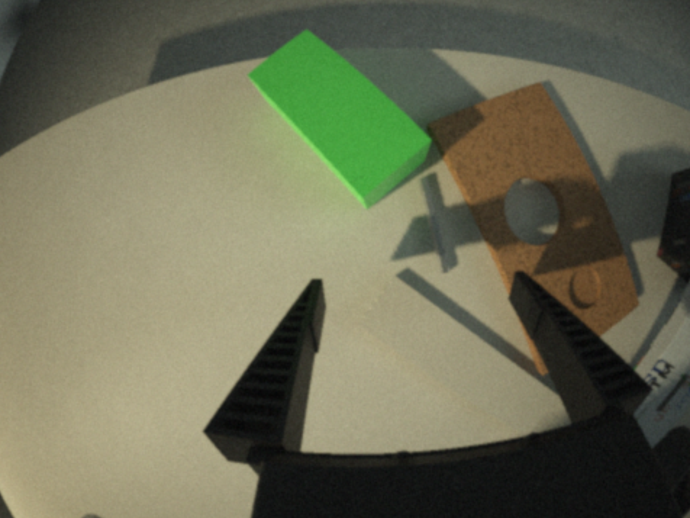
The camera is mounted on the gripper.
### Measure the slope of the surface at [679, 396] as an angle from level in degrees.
19 deg

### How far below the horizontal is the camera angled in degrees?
82 deg

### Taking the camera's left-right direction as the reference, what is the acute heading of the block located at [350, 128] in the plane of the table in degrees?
49 deg

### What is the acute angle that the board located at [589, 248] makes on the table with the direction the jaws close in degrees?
66 deg

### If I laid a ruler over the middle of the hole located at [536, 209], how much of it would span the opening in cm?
4.2 centimetres

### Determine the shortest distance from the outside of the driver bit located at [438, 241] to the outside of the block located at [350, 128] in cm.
0.6 centimetres

